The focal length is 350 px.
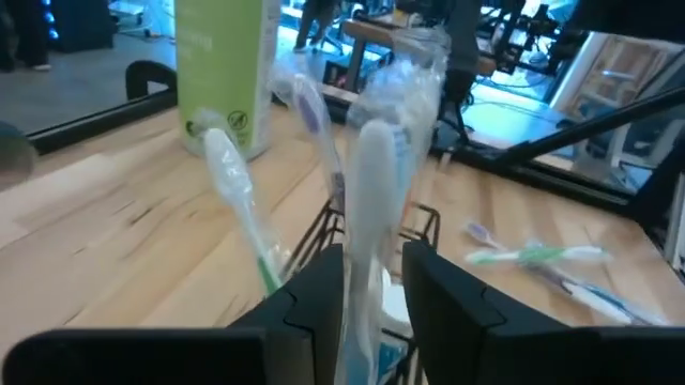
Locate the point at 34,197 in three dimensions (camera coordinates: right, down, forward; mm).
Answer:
(-283, 1, 313)

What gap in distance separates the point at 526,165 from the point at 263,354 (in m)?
0.626

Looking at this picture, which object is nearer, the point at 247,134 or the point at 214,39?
the point at 214,39

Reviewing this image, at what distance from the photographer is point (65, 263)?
264mm

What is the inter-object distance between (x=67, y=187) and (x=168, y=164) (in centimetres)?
9.7

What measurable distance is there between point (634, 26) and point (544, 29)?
2.384 m

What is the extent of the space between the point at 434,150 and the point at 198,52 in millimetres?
368

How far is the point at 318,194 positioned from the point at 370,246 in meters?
0.310

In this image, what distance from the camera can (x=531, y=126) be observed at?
10.807 feet

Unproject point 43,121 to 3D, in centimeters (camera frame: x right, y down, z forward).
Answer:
(-173.7, -42.9, 197.6)

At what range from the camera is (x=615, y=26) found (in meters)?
0.173

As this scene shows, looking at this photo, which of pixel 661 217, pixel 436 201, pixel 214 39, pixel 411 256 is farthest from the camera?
pixel 661 217

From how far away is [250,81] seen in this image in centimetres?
38.2

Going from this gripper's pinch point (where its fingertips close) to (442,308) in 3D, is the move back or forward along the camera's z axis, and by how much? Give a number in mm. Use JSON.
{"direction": "back", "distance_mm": 35}

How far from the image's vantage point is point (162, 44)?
3.546 metres

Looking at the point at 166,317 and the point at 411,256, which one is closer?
the point at 411,256

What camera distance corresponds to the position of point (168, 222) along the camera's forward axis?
322 millimetres

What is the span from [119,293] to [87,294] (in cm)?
2.0

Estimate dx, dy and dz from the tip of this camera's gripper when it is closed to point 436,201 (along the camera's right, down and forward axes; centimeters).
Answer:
(11.0, -1.1, 34.6)

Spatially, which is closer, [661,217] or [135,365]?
[135,365]

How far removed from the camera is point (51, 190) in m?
0.324

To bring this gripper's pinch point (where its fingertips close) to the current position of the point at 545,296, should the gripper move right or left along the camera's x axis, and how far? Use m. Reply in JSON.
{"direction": "right", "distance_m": 0.191}

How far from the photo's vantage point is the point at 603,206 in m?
0.537

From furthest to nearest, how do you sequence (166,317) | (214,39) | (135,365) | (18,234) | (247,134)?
(247,134) > (214,39) > (18,234) > (166,317) > (135,365)

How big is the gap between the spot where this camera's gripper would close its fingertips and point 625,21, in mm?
177

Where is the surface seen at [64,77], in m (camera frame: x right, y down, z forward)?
(-2.039, -0.861, 2.496)

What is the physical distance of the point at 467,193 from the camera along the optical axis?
493 millimetres
